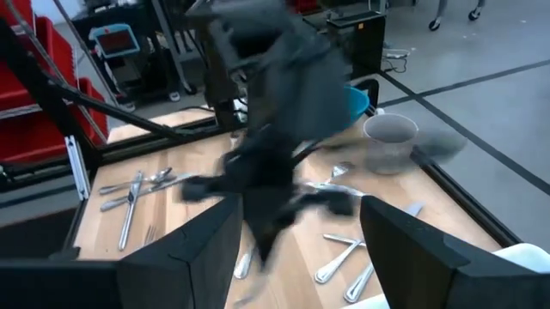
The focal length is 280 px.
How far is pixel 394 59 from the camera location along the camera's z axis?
290.6 cm

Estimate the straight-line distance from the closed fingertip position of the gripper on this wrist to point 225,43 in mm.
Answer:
198

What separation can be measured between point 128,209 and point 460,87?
270.7 cm

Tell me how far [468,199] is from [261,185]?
0.45 m

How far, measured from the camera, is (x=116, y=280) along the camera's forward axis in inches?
1.33

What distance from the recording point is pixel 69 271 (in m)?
0.03

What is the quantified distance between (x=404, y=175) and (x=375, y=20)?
226.9 cm

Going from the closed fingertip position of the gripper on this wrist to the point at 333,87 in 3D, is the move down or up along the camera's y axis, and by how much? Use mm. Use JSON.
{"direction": "up", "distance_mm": 68}

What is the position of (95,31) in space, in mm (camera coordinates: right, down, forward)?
(-1432, -996, 2188)

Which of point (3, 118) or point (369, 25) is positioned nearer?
point (3, 118)

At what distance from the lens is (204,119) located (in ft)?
2.65

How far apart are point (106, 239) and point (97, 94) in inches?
63.91

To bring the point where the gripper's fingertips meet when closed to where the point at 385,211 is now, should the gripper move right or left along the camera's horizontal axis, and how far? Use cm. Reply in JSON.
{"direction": "right", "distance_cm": 2.5}

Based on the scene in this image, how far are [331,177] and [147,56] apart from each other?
2.65 m

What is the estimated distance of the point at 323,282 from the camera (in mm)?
432

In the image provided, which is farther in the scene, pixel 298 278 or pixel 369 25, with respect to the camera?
pixel 369 25

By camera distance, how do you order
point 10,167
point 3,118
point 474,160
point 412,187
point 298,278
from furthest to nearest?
point 474,160
point 3,118
point 10,167
point 412,187
point 298,278

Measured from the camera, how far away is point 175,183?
645mm

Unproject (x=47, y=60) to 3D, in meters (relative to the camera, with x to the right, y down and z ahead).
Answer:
(-1.085, -0.457, 1.309)

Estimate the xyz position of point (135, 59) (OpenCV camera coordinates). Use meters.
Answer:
(-1.300, -0.896, 2.550)

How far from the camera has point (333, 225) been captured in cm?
50.9

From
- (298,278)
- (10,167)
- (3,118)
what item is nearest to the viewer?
(298,278)

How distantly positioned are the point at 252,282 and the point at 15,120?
1.75m

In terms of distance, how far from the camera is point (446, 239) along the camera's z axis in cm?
7.1

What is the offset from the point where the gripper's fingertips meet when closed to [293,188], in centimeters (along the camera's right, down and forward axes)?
(0.3, 0.7, 11.6)

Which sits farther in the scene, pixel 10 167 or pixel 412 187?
pixel 10 167

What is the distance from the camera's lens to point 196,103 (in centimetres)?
266.8
